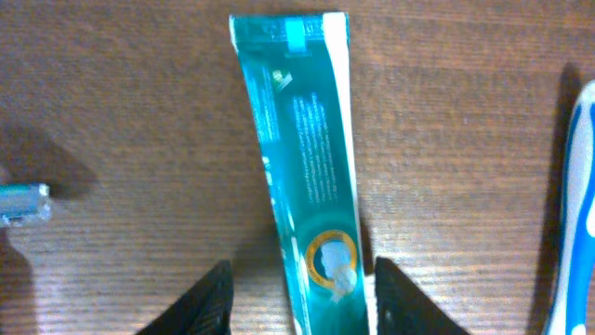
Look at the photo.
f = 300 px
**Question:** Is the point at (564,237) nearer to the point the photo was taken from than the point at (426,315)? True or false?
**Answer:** False

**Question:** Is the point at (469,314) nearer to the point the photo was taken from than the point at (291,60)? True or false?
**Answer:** False

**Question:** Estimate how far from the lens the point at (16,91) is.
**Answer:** 0.089 meters

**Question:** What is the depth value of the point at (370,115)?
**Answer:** 0.099 meters

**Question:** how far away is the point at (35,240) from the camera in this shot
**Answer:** 0.092 meters

